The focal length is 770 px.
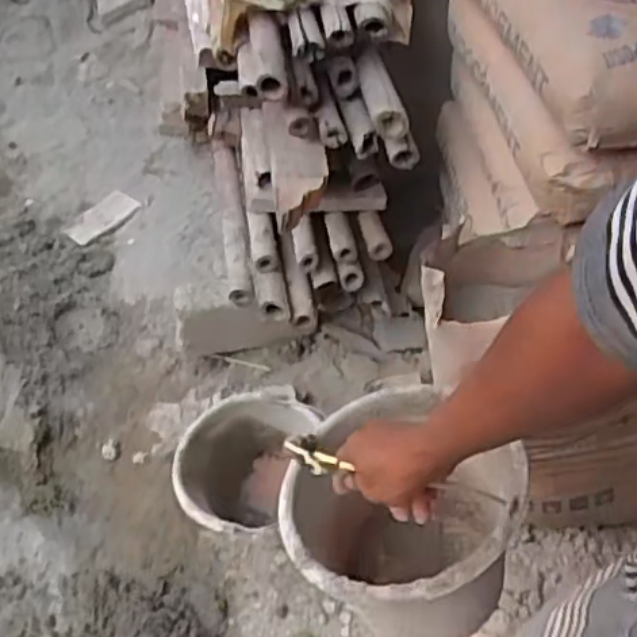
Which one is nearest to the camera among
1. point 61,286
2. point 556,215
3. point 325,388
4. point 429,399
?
point 429,399

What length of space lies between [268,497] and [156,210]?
2.954 feet

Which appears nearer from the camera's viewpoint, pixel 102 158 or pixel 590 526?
pixel 590 526

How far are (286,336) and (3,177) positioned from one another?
3.603 ft

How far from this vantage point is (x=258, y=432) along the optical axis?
1.470 m

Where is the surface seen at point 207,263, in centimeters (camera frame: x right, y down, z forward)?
(-27.9, -14.2, 195.5)

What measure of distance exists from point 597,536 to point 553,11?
34.50 inches

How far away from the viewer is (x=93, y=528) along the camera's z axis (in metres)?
1.533

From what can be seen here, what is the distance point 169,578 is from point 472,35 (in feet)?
3.569

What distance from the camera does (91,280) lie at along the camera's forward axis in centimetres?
190.5

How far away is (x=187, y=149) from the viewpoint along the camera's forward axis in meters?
2.119

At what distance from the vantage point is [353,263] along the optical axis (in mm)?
1483

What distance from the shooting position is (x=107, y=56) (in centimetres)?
245.3

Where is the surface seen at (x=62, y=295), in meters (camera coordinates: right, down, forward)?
(-0.602, -0.058, 1.856)

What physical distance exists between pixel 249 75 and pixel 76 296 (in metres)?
0.838

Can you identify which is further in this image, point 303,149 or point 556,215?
point 303,149

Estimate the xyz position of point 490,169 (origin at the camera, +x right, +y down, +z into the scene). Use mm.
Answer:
(288, -249, 1259)

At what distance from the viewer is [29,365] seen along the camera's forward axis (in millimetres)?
1698

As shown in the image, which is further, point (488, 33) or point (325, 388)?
point (325, 388)

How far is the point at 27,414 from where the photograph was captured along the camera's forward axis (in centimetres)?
164.4

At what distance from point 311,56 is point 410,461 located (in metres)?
0.841

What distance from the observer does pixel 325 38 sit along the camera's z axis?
1267mm

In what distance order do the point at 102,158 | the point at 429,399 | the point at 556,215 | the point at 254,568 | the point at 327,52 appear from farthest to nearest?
the point at 102,158
the point at 254,568
the point at 327,52
the point at 556,215
the point at 429,399
